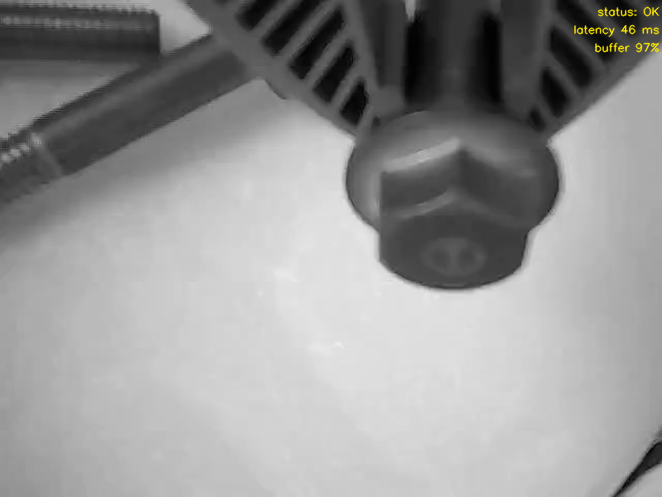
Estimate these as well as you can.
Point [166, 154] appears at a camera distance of one hundred ninety millimetres.
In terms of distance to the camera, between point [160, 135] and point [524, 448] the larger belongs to point [524, 448].
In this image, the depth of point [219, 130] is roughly one hundred eighty-six millimetres.
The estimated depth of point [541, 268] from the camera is one hundred ninety-four millimetres.
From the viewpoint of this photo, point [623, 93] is one hundred sixty-eight millimetres away.
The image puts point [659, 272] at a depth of one hundred ninety-one millimetres.
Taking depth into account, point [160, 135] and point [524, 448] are two hundred sixteen millimetres apart.
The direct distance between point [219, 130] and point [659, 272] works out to one hundred eighty-seven millimetres.
